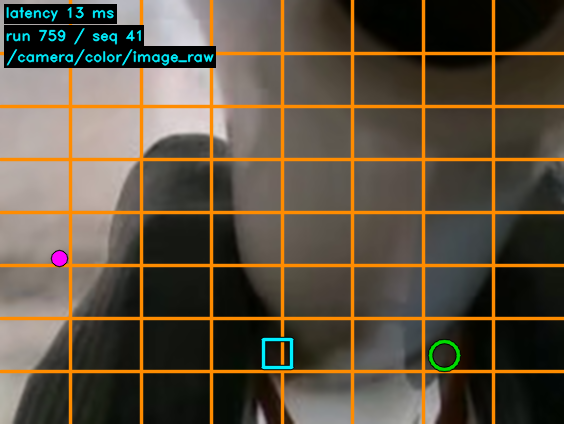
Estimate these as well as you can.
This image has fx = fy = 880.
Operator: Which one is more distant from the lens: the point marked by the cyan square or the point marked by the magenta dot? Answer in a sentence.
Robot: The more distant is the point marked by the magenta dot.
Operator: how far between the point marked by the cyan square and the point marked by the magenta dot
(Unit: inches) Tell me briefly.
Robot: approx 26.8 inches
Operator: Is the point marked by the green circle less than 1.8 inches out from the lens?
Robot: no
